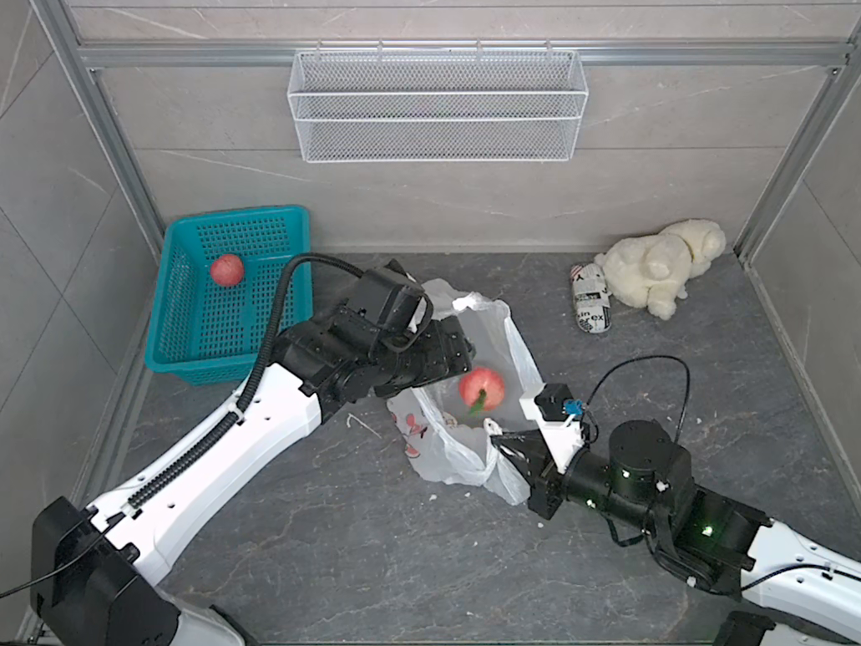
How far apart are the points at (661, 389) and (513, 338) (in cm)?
37.9
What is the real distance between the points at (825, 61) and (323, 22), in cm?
77.1
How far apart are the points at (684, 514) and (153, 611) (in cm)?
46.7
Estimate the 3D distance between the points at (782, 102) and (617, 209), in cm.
31.9
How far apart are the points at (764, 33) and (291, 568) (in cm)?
105.9
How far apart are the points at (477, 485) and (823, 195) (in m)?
0.82
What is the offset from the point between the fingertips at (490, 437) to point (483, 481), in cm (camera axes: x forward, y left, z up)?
1.1, 0.8, -5.6
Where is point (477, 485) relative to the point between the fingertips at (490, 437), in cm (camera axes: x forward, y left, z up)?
1.6, 1.5, -6.2
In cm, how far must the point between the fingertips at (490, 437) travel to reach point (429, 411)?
9.1
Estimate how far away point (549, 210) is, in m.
1.20
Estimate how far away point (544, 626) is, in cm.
79.9
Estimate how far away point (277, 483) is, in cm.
92.9
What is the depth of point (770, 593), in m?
0.53
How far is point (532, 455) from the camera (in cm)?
66.3
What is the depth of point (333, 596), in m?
0.83
